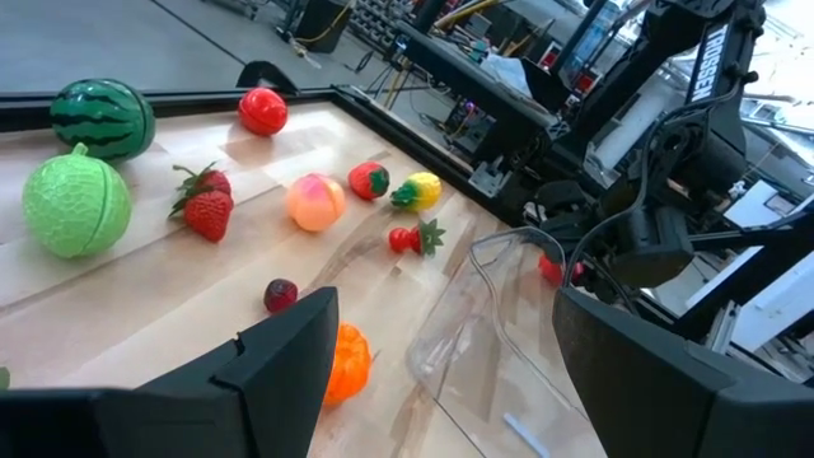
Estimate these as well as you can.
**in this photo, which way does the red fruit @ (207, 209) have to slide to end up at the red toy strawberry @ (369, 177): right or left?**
Right.

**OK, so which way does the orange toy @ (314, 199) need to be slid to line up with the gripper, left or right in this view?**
Right.

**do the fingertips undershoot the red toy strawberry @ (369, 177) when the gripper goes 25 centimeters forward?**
Yes.

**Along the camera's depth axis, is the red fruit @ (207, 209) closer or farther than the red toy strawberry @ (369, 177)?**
Closer.

